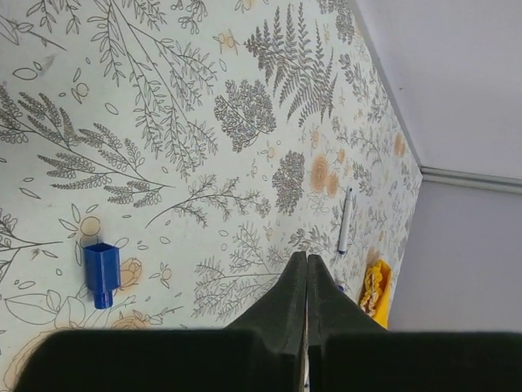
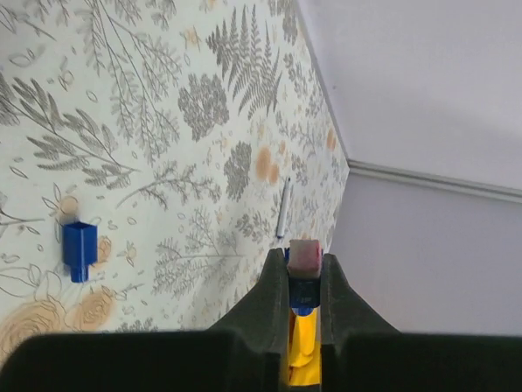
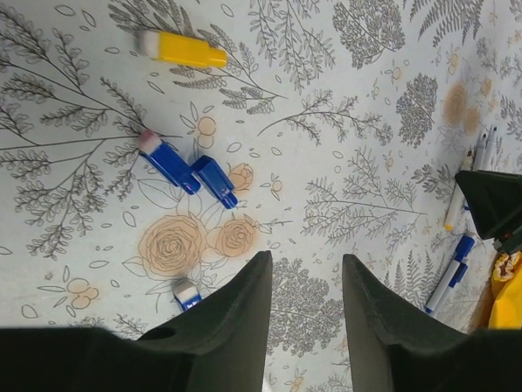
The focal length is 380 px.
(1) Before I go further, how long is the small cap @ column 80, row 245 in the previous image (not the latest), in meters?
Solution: 0.035
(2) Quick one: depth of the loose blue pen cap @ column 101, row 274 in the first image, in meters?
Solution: 0.190
